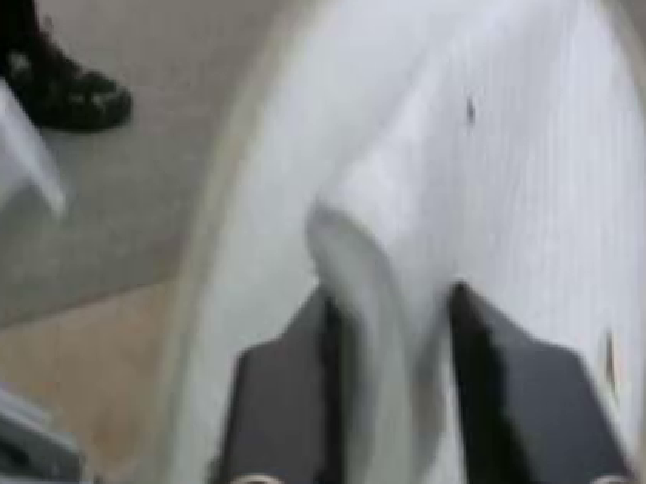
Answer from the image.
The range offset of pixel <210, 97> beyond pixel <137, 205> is 23 centimetres.
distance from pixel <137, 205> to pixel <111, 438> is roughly 39 centimetres
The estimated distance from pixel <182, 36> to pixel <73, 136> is 35 centimetres.
